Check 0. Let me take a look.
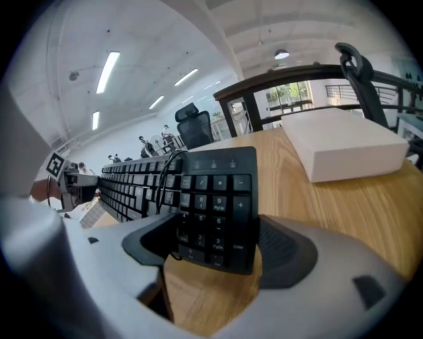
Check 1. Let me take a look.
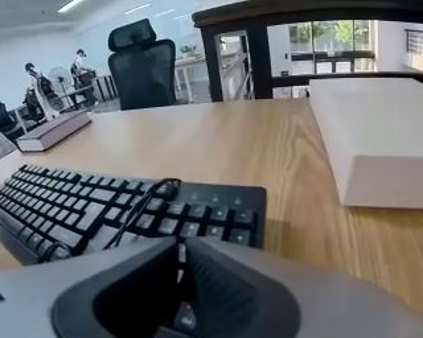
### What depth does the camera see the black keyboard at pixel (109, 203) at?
about 183 millimetres

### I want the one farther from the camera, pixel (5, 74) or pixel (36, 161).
pixel (5, 74)

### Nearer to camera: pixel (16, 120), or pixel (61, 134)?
pixel (61, 134)

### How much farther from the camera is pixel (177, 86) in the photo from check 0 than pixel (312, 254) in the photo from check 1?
3922 millimetres

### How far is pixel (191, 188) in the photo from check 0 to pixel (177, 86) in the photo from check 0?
about 6044 millimetres

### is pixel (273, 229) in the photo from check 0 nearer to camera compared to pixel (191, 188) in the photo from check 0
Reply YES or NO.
YES

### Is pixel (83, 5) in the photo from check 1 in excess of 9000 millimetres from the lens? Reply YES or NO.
NO

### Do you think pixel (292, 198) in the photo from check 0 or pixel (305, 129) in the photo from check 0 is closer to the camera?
pixel (292, 198) in the photo from check 0

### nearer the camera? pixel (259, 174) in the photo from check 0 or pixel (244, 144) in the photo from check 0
pixel (259, 174) in the photo from check 0

